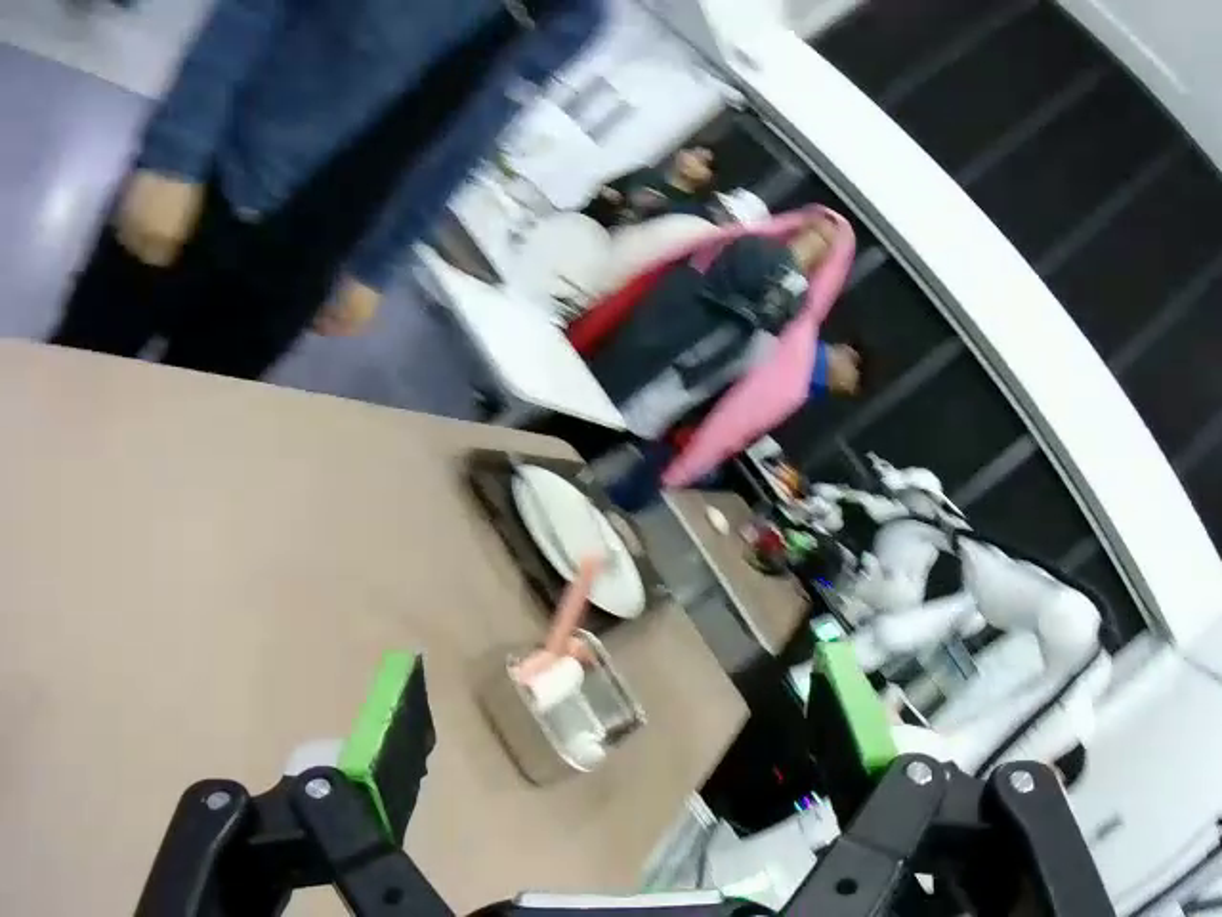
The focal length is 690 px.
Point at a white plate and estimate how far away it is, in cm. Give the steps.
Location: (558, 514)
Endpoints: (515, 473), (642, 611)
Apparent size = √((642 − 515)² + (611 − 473)²) = 188 px
Real size ≈ 26.7 cm
Depth = focal length × real size ÷ apparent size = 690 × 26.7 ÷ 188 = 98.0 cm
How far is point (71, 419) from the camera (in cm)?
39.8
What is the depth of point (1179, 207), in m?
3.060
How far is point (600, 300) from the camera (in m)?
2.129
